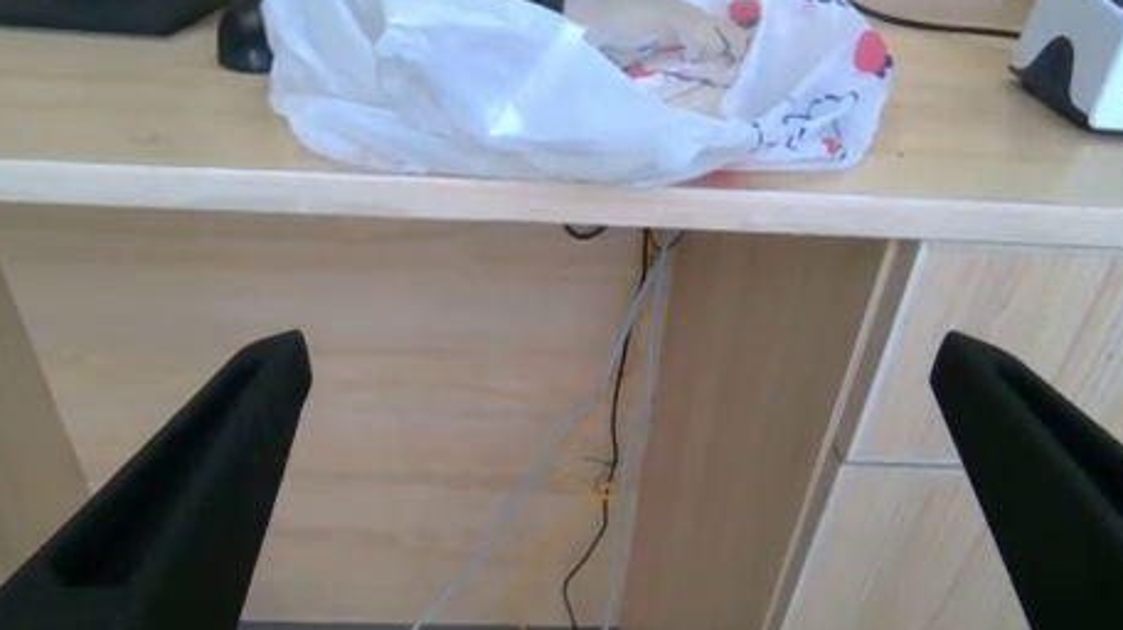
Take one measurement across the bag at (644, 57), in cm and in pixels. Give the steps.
Real size ≈ 29.0 cm
Edge pixels: (277, 57), (890, 57)
Apparent size = 890 − 277 = 613 px
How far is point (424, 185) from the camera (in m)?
0.321
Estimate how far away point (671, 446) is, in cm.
81.3
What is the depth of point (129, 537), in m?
0.088
